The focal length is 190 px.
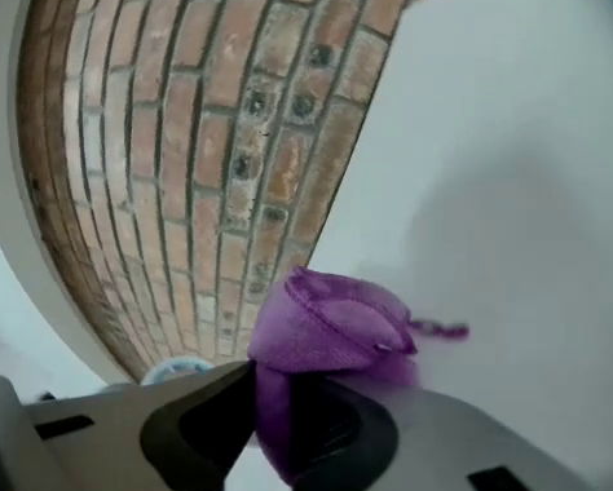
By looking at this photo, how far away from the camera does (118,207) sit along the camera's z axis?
27.2cm

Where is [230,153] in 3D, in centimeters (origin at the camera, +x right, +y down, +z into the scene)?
(-11.0, -14.3, 26.8)

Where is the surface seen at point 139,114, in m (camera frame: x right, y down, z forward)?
(-0.247, -0.214, 0.207)

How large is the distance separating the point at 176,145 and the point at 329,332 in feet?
1.082

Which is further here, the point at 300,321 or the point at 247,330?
the point at 247,330

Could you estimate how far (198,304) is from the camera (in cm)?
42.5

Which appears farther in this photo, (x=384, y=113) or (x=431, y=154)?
(x=384, y=113)

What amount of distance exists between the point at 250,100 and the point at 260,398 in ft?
1.072

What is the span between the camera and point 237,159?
27.5cm

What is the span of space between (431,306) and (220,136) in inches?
12.79

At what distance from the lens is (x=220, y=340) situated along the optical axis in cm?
51.6

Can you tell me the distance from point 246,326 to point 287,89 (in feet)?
1.720

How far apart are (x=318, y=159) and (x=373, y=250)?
16.2cm

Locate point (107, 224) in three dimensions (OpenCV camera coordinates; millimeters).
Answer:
(-408, -56, 283)

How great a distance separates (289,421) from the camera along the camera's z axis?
7.6cm

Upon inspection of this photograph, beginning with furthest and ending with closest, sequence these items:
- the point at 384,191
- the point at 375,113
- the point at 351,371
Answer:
1. the point at 375,113
2. the point at 384,191
3. the point at 351,371

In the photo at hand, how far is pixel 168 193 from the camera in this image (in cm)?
28.1

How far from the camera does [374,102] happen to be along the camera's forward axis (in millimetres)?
248

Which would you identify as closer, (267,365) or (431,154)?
(267,365)

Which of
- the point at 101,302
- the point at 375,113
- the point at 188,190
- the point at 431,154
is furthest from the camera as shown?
the point at 101,302

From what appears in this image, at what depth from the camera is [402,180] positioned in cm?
19.0

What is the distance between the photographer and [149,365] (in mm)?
604

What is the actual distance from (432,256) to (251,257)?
0.306m
